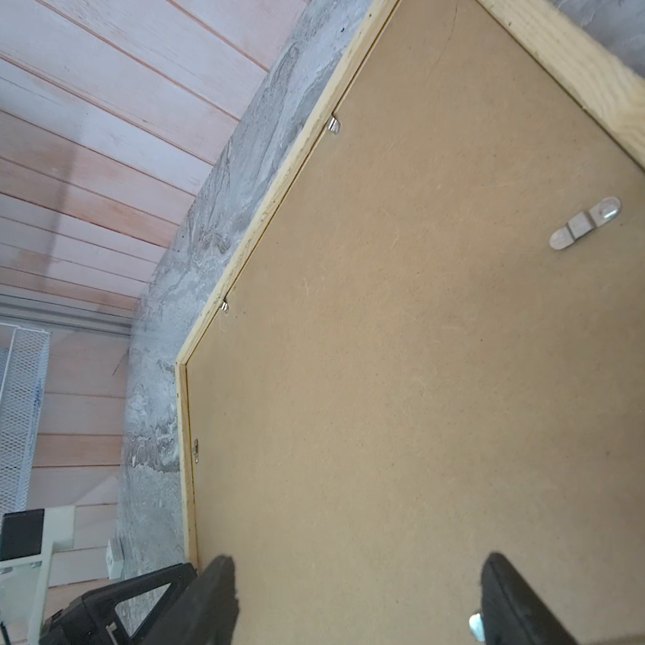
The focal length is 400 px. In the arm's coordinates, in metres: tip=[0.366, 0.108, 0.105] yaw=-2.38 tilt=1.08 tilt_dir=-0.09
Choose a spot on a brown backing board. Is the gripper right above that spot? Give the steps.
Brown backing board: at (457, 392)
Spot straight below the gripper: (528, 534)
Gap right in the picture ~ -0.027 m
Gap up in the picture ~ 0.053 m
Picture right, in the arm's axes = (cos(yaw), sin(yaw)) = (cos(-2.38), sin(-2.38)) = (-0.724, -0.690)
Picture up, in the arm's axes = (-sin(yaw), cos(yaw)) = (0.690, -0.724)
Move = gap right * picture right + gap up * picture up = -0.027 * (-0.724, -0.690) + 0.053 * (0.690, -0.724) = (0.056, -0.020) m
New position = tip + move = (0.366, 0.108) + (0.056, -0.020) = (0.422, 0.088) m
Length of the move = sqrt(0.056**2 + (-0.020)**2) = 0.059 m
Lined up (within 0.02 m)? 0.059 >= 0.02, so no
